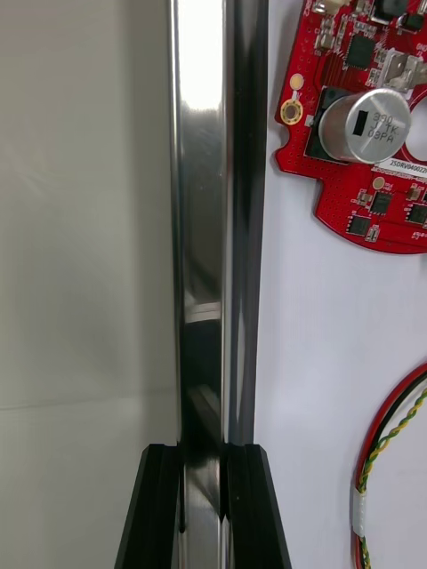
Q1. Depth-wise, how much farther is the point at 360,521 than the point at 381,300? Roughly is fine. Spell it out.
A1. one inch

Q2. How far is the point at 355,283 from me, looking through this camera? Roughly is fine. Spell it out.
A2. five inches

